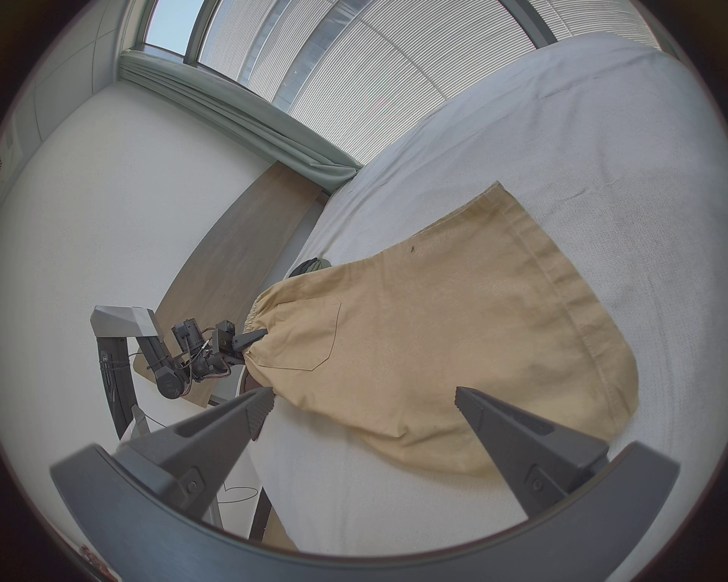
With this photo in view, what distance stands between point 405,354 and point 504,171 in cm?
27.1

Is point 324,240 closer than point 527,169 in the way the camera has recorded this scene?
No

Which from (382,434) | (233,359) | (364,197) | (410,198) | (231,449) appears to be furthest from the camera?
(364,197)

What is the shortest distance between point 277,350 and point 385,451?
199mm

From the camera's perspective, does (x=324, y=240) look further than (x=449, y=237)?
Yes

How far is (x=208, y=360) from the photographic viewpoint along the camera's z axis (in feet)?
0.953

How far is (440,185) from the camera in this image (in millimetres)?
311

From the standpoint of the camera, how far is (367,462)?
0.525ft

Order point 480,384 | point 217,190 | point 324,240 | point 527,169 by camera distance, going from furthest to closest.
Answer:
point 217,190
point 324,240
point 527,169
point 480,384

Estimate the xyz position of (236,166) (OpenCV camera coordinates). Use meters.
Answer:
(-0.824, -0.812, 1.003)

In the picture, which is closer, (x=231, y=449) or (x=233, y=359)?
(x=231, y=449)

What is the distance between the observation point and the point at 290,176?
1.191 m

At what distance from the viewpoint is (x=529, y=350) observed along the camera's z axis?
11.1cm

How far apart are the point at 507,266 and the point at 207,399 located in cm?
110.3

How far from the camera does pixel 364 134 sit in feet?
3.300

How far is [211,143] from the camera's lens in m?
0.910

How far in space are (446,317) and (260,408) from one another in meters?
0.165

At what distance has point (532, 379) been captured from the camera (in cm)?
10.0

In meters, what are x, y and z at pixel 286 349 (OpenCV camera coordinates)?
(-0.111, 0.082, 0.268)

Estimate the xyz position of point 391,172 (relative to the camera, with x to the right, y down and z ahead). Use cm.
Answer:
(9.3, -38.6, 57.5)

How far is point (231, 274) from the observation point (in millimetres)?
871

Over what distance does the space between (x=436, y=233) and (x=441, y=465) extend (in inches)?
9.00

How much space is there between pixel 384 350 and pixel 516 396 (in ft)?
0.439
